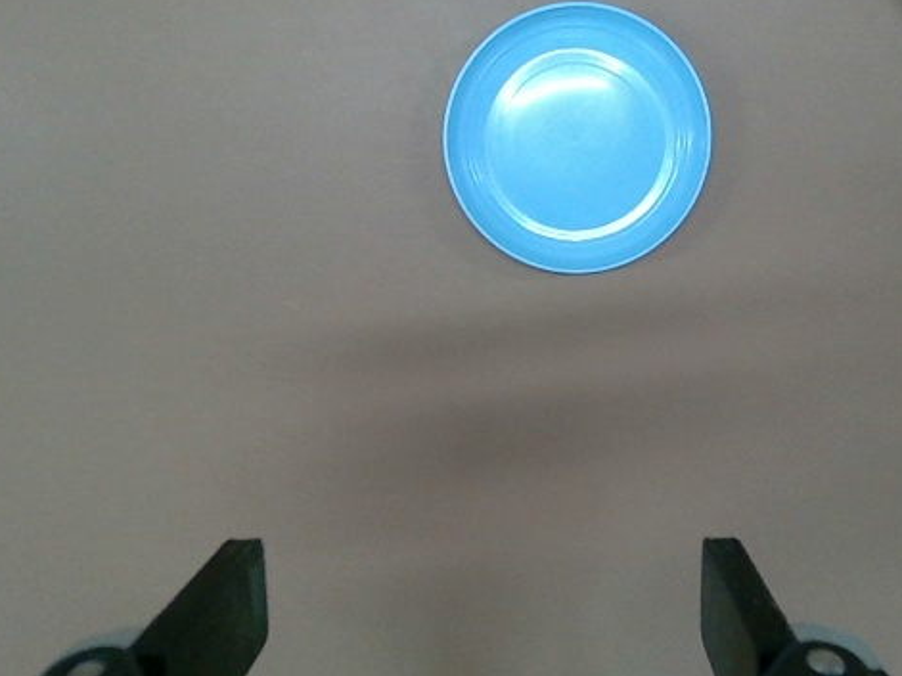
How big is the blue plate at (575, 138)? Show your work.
Physical size ≈ 19.8 cm
Edge pixels: (578, 2), (578, 272)
Apparent size = 272 - 2 = 270 px
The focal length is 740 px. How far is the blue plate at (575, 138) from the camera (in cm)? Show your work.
Depth = focal length * physical size / apparent size = 740 * 19.8 / 270 = 54.3 cm
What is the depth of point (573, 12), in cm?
53.6
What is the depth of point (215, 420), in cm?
60.1
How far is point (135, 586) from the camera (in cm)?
62.4
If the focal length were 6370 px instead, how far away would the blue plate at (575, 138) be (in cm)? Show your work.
Depth = focal length * physical size / apparent size = 6370 * 19.8 / 270 = 467.1 cm
